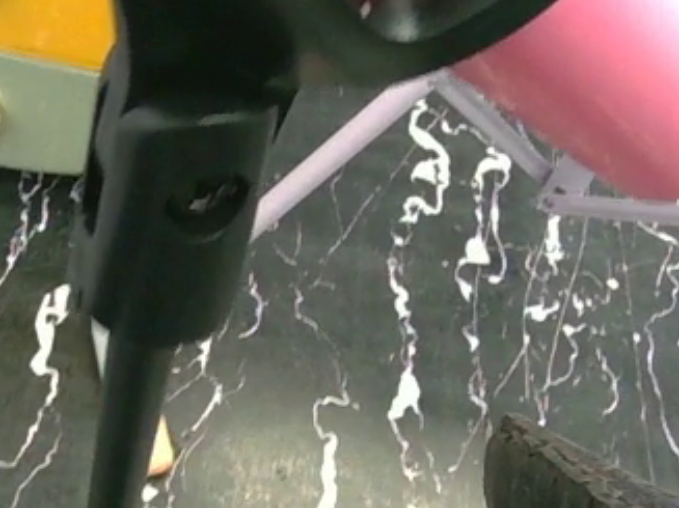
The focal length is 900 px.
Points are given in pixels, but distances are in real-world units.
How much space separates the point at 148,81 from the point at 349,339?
14.49 inches

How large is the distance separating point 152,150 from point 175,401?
327mm

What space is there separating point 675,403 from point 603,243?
4.15 inches

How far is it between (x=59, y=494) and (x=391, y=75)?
326mm

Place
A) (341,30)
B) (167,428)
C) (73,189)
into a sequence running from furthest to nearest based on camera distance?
1. (73,189)
2. (167,428)
3. (341,30)

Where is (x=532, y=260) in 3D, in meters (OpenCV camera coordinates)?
(0.107, 0.005, 0.524)

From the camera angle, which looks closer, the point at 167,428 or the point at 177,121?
the point at 177,121

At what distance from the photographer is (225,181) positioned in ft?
0.358

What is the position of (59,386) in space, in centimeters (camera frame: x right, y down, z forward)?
(-13.0, 6.1, 40.2)

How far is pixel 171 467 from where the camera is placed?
391 mm

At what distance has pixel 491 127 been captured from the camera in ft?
1.506

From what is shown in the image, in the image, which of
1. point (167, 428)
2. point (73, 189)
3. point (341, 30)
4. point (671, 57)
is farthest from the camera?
point (73, 189)

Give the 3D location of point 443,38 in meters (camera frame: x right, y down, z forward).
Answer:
(0.010, -0.021, 0.091)

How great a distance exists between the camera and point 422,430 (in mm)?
437

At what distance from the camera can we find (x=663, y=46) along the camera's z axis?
4.60 inches

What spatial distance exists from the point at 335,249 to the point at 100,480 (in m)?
0.323

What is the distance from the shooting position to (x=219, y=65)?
3.83 inches

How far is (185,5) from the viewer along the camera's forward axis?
0.088 metres

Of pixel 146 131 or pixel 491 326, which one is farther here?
pixel 491 326

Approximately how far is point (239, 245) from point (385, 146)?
0.441m

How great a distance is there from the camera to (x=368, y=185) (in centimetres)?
53.0

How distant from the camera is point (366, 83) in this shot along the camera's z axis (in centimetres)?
9.8

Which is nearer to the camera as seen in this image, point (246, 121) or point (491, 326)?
point (246, 121)
